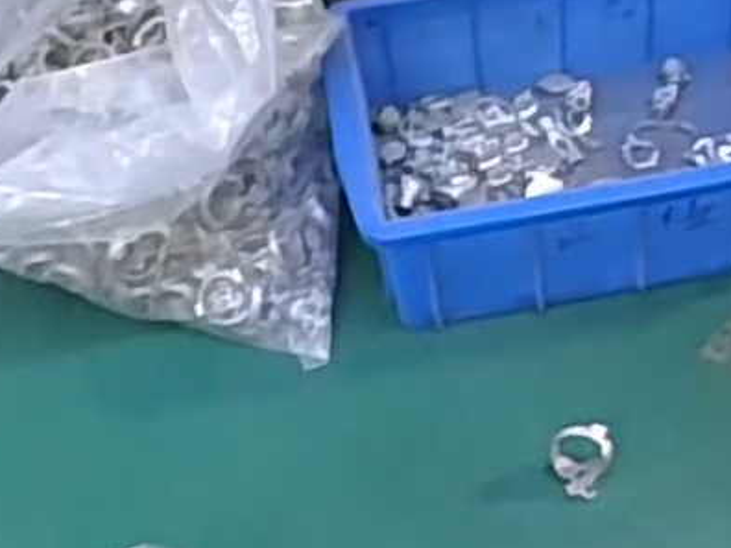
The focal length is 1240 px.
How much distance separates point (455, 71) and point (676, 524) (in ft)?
0.92

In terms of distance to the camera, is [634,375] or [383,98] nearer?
[634,375]

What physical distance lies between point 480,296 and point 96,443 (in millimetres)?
179

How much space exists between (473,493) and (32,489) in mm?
190

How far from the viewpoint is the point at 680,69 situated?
25.21 inches

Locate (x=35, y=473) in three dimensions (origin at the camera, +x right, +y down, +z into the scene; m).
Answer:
(-0.141, 0.085, 0.543)

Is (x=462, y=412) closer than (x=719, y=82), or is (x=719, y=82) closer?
(x=462, y=412)

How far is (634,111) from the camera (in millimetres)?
632

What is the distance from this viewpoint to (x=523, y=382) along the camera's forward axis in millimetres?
533

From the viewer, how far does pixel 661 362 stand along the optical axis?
1.748ft

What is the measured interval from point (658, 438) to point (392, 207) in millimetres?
179

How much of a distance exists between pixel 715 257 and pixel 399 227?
0.477 ft

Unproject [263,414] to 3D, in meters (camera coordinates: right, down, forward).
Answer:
(-0.045, 0.061, 0.547)

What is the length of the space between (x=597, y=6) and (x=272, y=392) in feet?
0.86

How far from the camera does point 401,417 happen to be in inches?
20.70

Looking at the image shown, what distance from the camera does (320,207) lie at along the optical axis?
1.932 ft

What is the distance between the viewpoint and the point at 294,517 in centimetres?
50.5

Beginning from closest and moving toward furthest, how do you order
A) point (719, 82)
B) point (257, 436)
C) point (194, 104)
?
point (194, 104), point (257, 436), point (719, 82)

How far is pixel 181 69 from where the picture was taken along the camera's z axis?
504 mm

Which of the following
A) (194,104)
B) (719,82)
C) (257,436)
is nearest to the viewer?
(194,104)

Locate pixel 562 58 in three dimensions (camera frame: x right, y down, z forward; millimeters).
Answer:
(105, -115, 655)

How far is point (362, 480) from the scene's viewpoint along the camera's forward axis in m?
0.51

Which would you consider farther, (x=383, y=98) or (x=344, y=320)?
(x=383, y=98)
